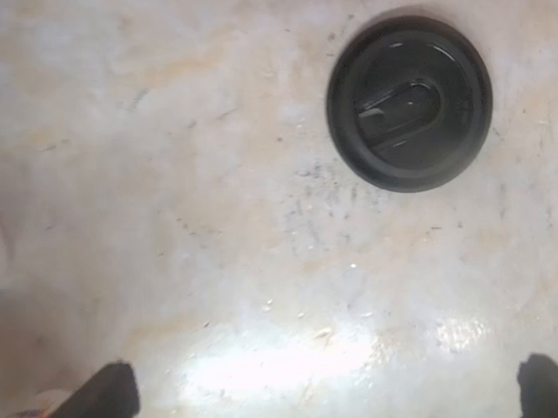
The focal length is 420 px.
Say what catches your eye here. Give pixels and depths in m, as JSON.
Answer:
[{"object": "loose black lid", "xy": [410, 102], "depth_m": 0.210}]

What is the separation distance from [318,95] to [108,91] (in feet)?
0.41

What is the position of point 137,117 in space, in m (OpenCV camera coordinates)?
(-0.083, -0.052, 0.259)

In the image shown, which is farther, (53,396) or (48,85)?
(53,396)

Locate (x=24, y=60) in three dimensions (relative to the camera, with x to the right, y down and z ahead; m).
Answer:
(-0.153, -0.086, 0.265)

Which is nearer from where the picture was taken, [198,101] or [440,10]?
[440,10]

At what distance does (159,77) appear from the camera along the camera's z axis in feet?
0.82

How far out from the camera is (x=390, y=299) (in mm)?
252

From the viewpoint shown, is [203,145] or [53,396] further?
[53,396]

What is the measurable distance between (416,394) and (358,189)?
12.1 centimetres

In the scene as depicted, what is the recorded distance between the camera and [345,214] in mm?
247

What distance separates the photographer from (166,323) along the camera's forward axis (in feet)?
0.92

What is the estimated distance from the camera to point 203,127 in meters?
0.25

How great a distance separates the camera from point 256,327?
10.65 inches

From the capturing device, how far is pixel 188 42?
0.24 meters

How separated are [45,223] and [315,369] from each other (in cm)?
18.8

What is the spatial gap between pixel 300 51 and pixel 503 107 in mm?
117

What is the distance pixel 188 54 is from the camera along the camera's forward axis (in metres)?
0.25
